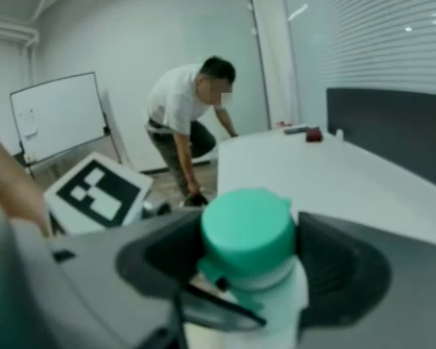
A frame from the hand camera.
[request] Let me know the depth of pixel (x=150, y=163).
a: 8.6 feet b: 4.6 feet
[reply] a: 8.6 feet
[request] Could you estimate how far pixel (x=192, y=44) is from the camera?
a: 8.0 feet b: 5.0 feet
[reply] b: 5.0 feet
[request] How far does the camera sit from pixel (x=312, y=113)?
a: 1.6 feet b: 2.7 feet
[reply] b: 2.7 feet
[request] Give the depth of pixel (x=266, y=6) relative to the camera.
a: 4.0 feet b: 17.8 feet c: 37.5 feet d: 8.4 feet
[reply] a: 4.0 feet
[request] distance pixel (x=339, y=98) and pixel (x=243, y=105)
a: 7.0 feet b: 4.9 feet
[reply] b: 4.9 feet
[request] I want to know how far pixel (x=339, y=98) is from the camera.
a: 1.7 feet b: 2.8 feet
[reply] a: 1.7 feet
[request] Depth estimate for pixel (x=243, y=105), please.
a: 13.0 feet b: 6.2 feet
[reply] b: 6.2 feet
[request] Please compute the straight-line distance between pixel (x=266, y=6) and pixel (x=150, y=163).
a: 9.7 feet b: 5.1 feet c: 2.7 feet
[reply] a: 9.7 feet
